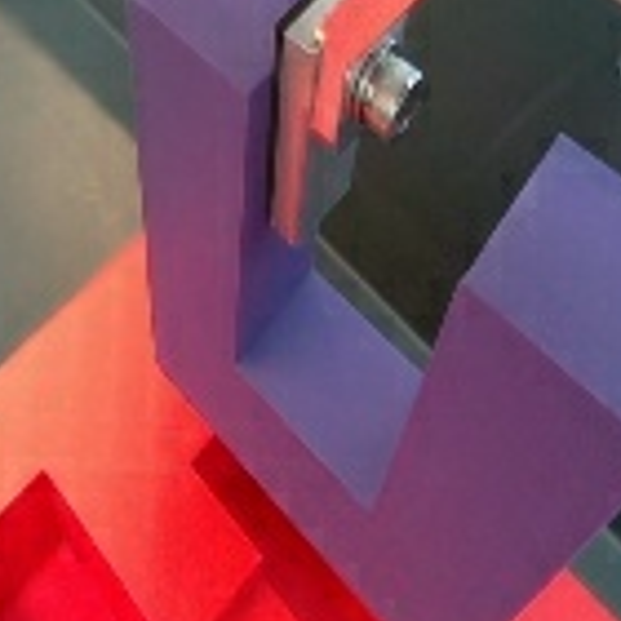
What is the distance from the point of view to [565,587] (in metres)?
0.220

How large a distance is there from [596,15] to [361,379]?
0.444 ft

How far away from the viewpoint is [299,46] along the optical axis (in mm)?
114

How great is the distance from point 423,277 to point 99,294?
0.141 metres

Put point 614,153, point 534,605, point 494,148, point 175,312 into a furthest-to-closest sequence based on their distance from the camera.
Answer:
point 494,148, point 614,153, point 534,605, point 175,312

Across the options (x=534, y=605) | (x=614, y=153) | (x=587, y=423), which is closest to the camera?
(x=587, y=423)

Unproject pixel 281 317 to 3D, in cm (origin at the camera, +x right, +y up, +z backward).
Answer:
(-0.8, -0.1, -18.0)

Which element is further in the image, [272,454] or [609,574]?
[609,574]

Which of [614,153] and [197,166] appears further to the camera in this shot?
[614,153]

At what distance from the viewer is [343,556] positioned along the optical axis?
182 millimetres

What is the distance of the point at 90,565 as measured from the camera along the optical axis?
0.224 m

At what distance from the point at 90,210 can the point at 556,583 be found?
0.225 m

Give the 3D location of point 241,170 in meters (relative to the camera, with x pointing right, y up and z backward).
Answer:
(-0.013, 0.020, -0.129)

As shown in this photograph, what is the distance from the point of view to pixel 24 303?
293mm

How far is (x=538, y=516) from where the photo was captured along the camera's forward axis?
12.3 cm

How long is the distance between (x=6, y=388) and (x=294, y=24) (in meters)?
0.151

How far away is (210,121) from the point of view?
0.128m

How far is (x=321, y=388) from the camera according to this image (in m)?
0.173

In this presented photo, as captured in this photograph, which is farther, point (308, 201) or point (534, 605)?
point (534, 605)

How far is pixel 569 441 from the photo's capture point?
109mm

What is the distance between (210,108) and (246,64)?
0.010 m

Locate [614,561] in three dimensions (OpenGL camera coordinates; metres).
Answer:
(0.115, -0.072, -0.286)

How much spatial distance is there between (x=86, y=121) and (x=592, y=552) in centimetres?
27.1
